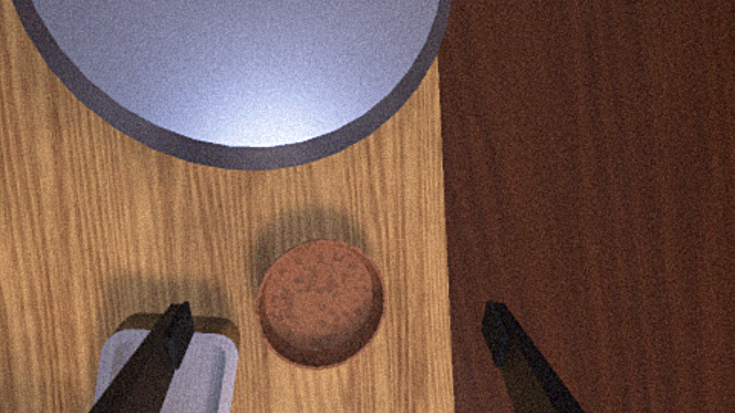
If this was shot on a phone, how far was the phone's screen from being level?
17°.

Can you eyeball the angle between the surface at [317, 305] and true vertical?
90°.

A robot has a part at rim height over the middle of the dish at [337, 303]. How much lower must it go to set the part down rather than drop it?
0.9 cm.

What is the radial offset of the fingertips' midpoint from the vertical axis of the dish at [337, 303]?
1.4 cm.

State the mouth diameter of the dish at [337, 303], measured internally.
5.3 cm.

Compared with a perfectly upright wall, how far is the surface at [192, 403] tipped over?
90°.

